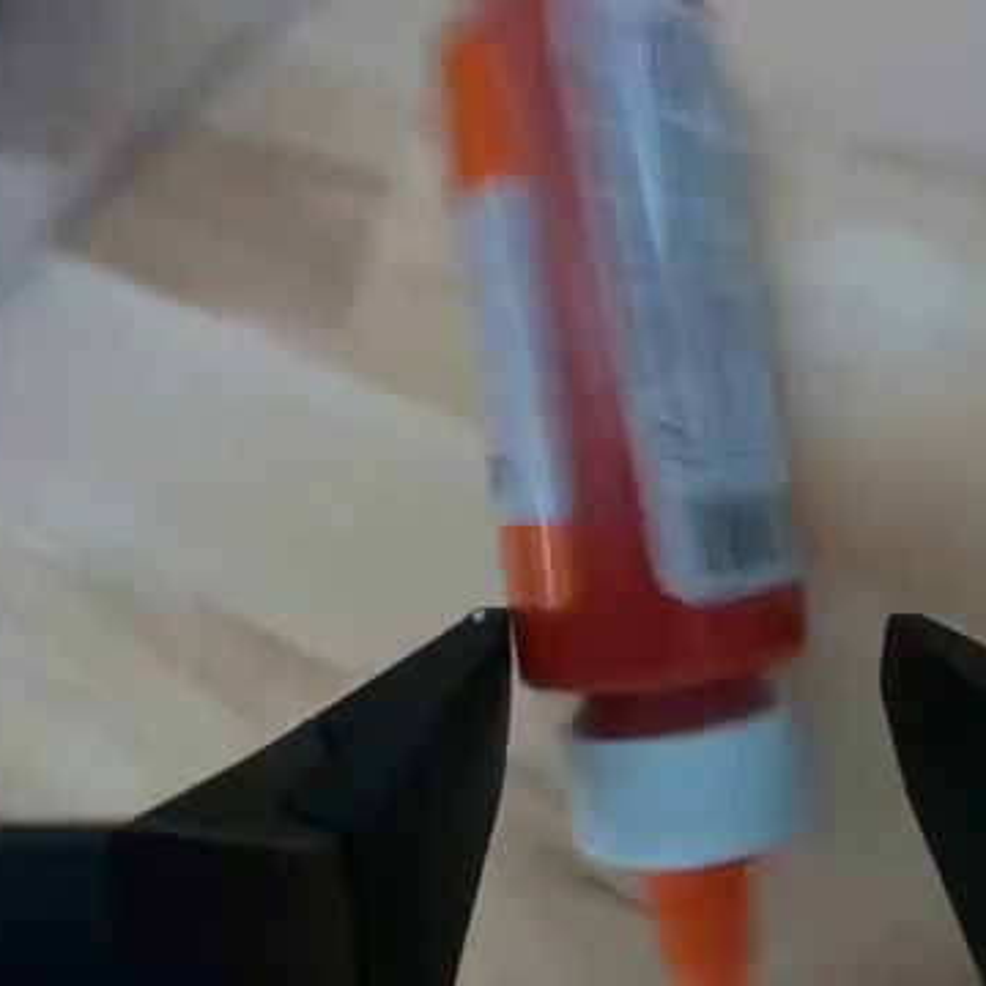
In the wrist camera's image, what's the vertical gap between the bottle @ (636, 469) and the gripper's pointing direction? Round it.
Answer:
up by 2 centimetres
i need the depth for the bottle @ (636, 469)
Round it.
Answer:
10 centimetres
